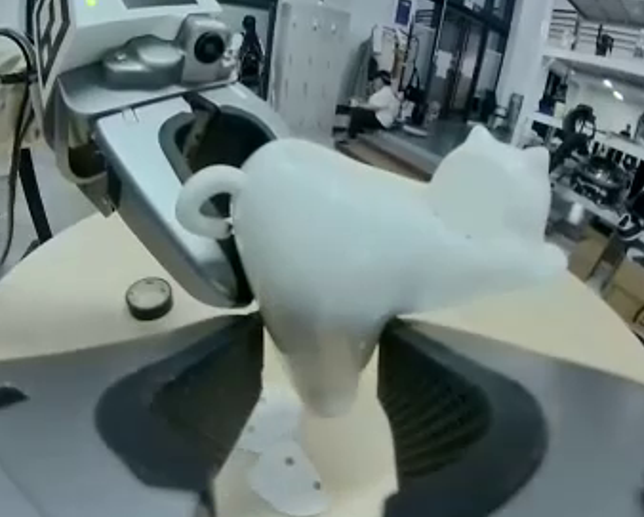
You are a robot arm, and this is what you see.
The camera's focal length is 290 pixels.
(1) Depth estimate for the spot at pixel column 557, row 155, please. (in feet) Digits only.
Solution: 3.5
(2) ok so the spot at pixel column 410, row 23 and the spot at pixel column 290, row 62, which one is further away from the camera in this shot
Solution: spot at pixel column 410, row 23
(3) Judging from the image, how far is the spot at pixel column 389, row 60 from the spot at pixel column 387, row 20 in feet? Digits only.
Solution: 2.5
(4) Estimate the camera's range to the spot at pixel column 431, row 119. (in feet) Digits only.
Solution: 15.3
